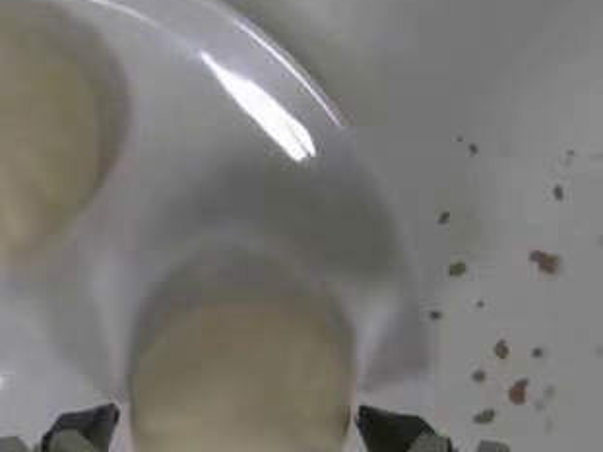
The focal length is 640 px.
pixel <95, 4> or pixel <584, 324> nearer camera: pixel <95, 4>
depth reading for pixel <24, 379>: 0.22 metres
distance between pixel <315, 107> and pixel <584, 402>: 0.18 metres
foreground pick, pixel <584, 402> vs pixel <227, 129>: pixel <227, 129>
